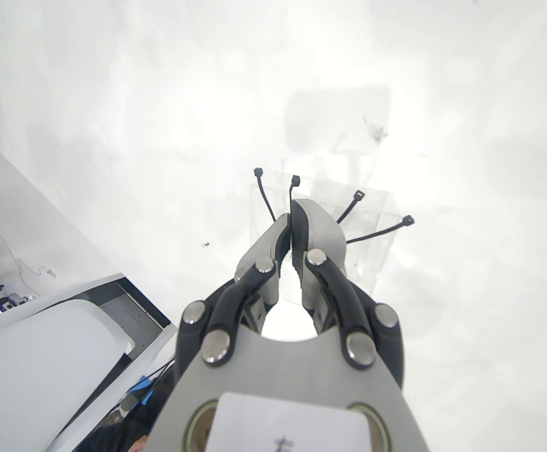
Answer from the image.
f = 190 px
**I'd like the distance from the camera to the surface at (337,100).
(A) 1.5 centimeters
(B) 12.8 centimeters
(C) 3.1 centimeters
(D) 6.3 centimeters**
(B) 12.8 centimeters

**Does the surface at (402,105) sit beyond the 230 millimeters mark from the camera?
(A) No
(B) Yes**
(A) No

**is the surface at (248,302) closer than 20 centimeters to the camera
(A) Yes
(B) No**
(A) Yes

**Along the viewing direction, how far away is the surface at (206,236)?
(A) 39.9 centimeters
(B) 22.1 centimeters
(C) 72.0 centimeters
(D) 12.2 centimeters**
(B) 22.1 centimeters

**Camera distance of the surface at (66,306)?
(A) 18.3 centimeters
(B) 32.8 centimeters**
(B) 32.8 centimeters

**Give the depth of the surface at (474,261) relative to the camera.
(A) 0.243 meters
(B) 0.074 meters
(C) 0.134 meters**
(C) 0.134 meters

